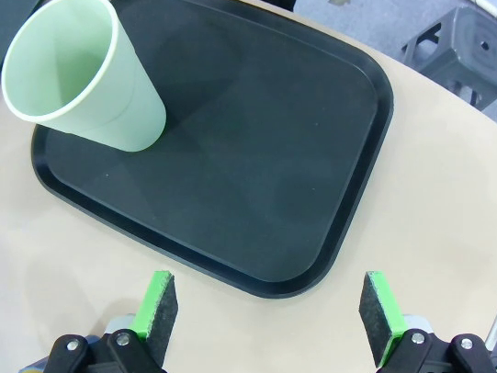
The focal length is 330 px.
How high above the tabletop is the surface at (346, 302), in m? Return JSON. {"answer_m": 0.000}
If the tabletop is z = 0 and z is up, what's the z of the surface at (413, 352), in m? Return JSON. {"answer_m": 0.234}
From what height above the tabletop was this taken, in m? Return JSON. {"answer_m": 0.319}
